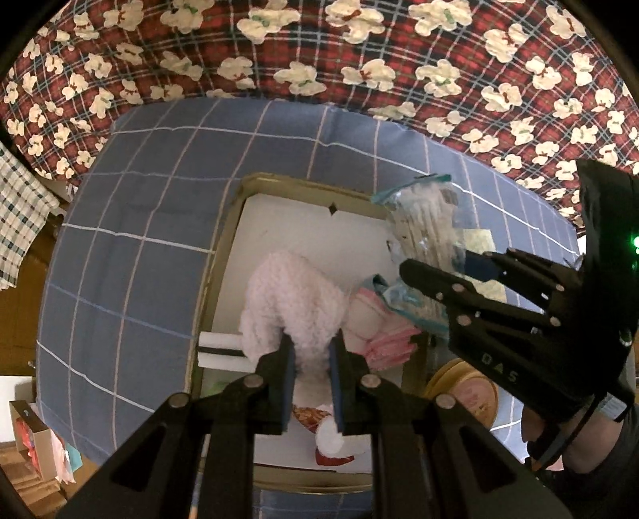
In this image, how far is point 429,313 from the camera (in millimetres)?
155

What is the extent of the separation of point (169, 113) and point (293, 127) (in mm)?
218

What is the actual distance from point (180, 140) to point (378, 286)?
325mm

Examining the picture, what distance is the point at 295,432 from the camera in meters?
0.196

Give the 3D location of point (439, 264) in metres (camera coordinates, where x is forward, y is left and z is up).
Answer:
(0.144, -0.083, 0.005)

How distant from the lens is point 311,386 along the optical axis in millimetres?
116

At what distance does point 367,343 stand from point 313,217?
150 millimetres

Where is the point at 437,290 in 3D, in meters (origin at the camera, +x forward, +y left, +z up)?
(0.128, -0.072, -0.011)

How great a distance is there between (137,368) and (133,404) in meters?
0.044

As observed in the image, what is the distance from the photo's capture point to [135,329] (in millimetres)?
203

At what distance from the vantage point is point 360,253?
253mm

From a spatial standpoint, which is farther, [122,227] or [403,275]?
[122,227]

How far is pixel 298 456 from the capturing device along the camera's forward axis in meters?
0.189

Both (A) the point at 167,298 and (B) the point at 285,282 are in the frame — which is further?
(A) the point at 167,298

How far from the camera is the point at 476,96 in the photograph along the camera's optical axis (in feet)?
0.745

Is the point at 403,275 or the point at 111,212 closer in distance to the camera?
the point at 403,275

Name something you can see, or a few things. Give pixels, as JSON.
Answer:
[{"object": "gold-rimmed white-lined tray", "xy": [223, 256]}]

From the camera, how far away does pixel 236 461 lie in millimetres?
42
